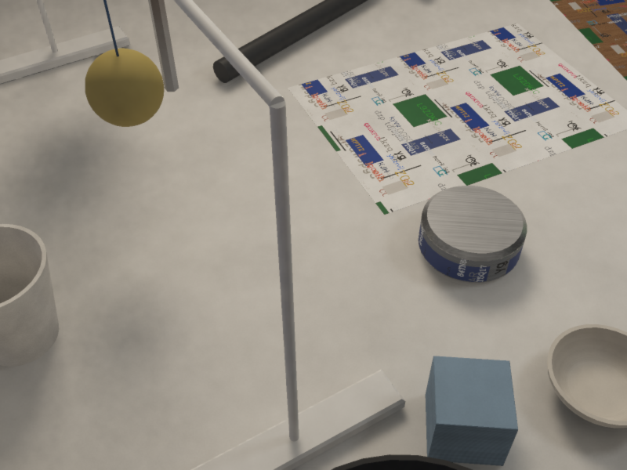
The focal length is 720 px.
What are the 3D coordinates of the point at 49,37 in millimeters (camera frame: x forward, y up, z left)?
(780, 213, 285)

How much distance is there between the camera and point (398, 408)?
501 millimetres

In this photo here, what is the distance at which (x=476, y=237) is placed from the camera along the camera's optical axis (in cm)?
57.0

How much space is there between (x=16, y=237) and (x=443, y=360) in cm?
31.6

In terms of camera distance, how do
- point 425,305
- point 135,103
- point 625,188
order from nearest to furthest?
1. point 135,103
2. point 425,305
3. point 625,188

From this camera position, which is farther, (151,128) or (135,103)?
(151,128)

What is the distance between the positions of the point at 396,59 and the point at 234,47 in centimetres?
52.9

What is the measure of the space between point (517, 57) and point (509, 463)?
0.487 metres

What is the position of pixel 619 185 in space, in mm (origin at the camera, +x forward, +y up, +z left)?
(662, 46, -281)

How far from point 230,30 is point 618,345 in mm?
555

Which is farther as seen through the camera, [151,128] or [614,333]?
[151,128]

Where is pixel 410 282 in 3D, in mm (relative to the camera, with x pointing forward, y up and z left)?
(585, -38, -78)

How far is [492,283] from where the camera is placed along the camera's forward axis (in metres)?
0.584

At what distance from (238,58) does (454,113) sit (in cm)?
47.4

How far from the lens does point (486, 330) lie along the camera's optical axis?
1.812 ft

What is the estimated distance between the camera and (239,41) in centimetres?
82.8

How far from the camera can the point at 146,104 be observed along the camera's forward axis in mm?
518

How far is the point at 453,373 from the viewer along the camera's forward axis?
0.468m

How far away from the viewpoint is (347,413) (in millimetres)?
491

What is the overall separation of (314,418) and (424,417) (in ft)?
0.254

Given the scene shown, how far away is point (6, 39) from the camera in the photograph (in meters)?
0.834

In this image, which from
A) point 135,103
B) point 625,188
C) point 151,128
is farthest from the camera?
point 151,128

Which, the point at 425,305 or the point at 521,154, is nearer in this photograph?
the point at 425,305
